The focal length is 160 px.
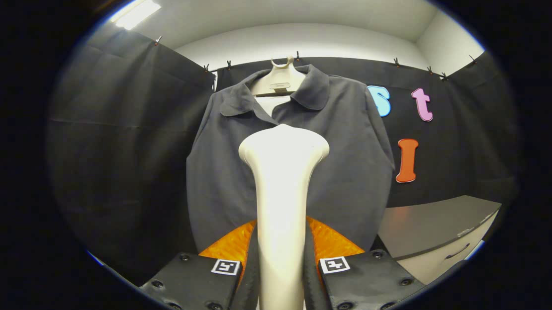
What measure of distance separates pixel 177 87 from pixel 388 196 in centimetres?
117.9

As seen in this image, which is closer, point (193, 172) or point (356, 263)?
point (356, 263)

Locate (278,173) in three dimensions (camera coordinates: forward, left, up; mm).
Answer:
(126, -2, -16)

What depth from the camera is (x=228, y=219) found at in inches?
11.49

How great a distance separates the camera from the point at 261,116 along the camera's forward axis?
0.306 meters

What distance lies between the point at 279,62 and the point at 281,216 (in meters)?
1.310

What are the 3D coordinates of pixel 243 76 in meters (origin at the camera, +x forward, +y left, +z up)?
(1.141, 0.261, 0.712)

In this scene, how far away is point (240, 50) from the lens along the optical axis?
1.597m

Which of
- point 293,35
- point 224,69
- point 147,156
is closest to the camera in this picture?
point 147,156

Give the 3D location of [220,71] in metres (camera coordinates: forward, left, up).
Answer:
(1.212, 0.507, 0.845)

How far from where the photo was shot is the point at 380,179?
0.805 feet

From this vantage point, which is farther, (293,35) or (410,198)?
(293,35)

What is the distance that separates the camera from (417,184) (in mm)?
769

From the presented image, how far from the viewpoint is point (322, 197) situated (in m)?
0.265

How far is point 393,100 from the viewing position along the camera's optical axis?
32.98 inches

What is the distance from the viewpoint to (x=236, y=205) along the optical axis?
11.60 inches

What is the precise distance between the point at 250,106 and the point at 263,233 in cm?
28.7

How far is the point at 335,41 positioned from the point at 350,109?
6.114 ft

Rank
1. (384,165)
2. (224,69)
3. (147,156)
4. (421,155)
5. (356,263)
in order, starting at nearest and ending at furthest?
(356,263), (384,165), (147,156), (421,155), (224,69)

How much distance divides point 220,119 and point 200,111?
2.776 feet

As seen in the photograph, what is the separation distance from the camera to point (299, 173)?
12.8cm

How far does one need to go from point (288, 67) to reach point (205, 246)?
21.12 inches

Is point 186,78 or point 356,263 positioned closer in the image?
point 356,263
